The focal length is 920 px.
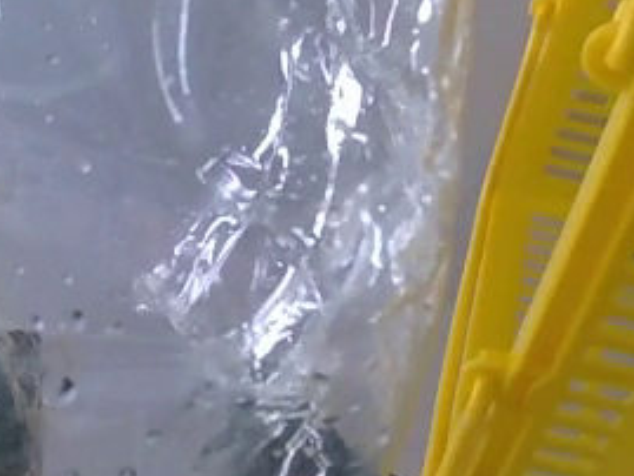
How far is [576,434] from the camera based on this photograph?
14.99 inches

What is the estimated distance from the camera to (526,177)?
0.651m

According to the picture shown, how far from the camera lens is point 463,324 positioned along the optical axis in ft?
1.882

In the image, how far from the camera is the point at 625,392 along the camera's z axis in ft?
1.189

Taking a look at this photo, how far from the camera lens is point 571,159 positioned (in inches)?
25.06

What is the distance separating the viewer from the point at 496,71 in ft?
2.151
